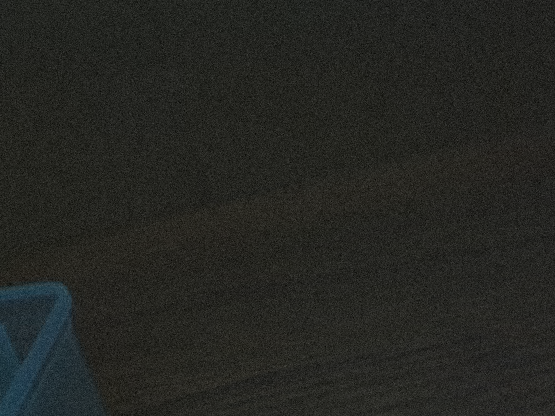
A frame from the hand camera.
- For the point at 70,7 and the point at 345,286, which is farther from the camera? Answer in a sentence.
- The point at 70,7, it's more distant.
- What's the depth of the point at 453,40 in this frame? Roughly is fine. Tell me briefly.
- Somewhere near 58 cm.
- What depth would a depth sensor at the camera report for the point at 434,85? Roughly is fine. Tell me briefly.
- 59 cm or so.
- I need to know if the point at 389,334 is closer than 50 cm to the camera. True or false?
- True
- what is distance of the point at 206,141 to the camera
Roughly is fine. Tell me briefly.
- Looks like 61 cm.
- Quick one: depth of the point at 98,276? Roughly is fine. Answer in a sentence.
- It's about 57 cm away.
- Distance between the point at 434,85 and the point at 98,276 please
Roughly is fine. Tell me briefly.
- ~31 cm
